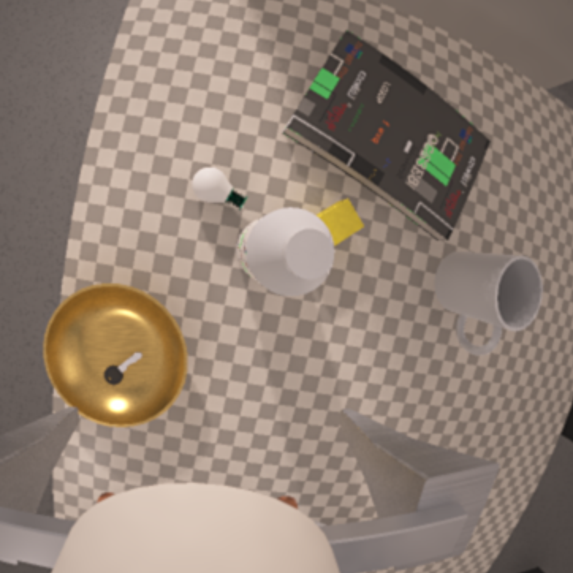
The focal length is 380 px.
> How far is the bowl at (108, 341) away from the bulb at (216, 189) in m?
0.189 m
> Using depth, how far is the mug at (478, 288) from the block at (341, 220) in m?
0.154 m
> Looking at this photo, what's the depth of the bowl at (108, 341) in m?
0.356 m
> Which one's nearer, the block at (341, 220) or the bottle at (298, 250)?
the bottle
> From where this photo was taken, how far away is the key at (117, 372) in m?
0.358 m
> Need depth of the mug at (478, 288) from the camera. I need it in m.
0.347 m
